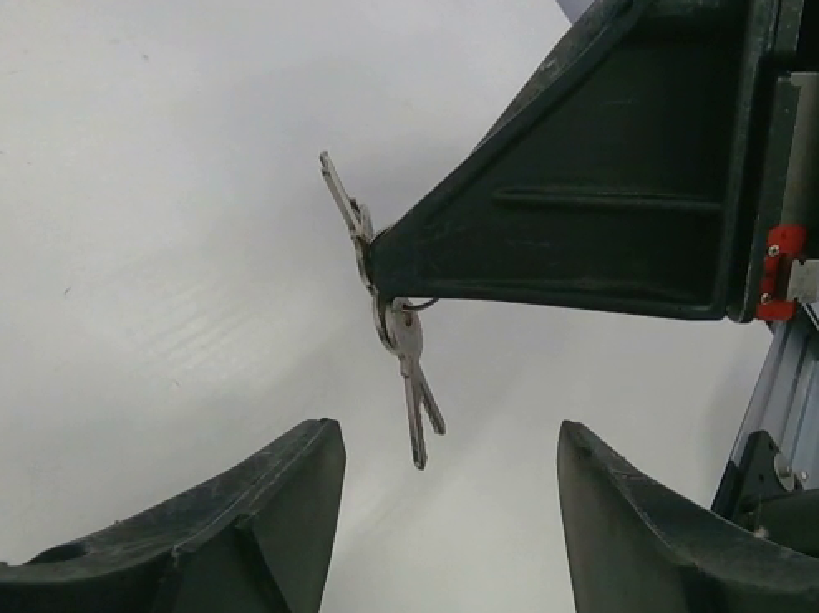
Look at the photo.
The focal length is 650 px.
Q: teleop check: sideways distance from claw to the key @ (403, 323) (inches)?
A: 0.5 inches to the left
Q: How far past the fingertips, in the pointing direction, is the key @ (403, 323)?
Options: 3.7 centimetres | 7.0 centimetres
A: 3.7 centimetres
